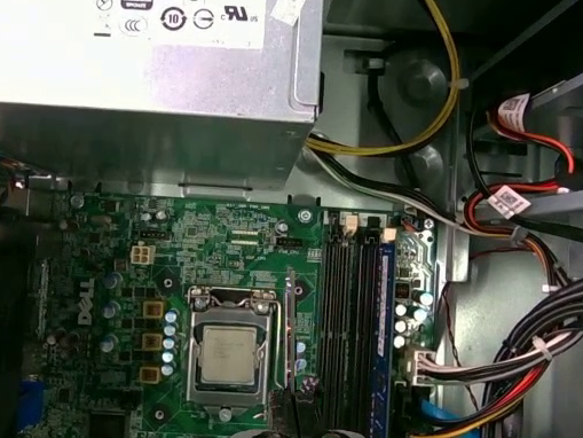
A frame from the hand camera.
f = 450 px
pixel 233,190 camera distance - 26.8 centimeters
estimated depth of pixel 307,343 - 26.1 centimeters
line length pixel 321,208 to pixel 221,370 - 10.9 centimeters
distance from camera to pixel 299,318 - 26.2 centimeters
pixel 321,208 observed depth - 26.7 centimeters
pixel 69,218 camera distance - 25.5 centimeters
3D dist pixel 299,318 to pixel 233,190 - 8.4 centimeters
